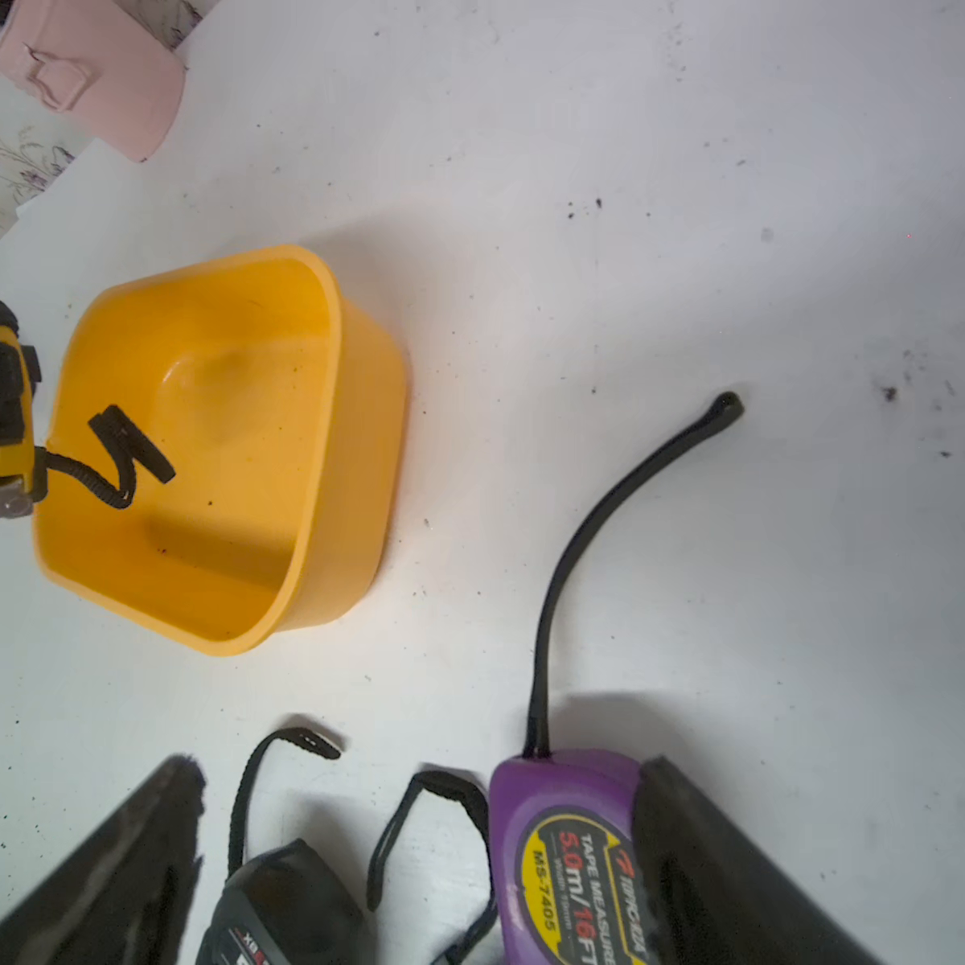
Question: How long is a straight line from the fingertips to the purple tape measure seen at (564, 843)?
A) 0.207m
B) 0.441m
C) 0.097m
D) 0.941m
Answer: C)

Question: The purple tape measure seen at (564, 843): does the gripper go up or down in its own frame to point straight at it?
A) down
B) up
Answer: A)

